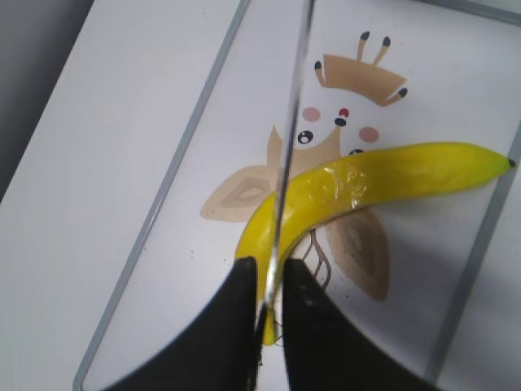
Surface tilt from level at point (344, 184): 28 degrees
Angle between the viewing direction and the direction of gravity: 17 degrees
